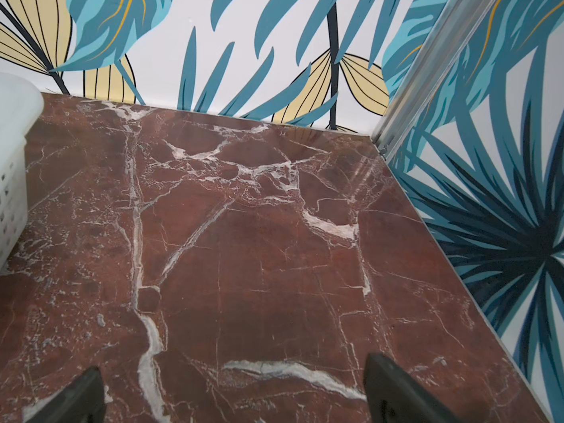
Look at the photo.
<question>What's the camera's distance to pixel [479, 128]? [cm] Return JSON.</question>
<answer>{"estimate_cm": 39}</answer>
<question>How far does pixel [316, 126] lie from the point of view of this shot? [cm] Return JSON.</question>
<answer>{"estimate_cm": 50}</answer>
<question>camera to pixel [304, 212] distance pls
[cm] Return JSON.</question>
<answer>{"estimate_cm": 32}</answer>
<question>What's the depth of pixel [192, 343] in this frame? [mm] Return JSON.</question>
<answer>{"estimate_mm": 191}</answer>
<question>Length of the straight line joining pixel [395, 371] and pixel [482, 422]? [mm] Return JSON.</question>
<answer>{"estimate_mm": 207}</answer>
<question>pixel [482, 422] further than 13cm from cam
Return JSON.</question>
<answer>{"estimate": true}</answer>
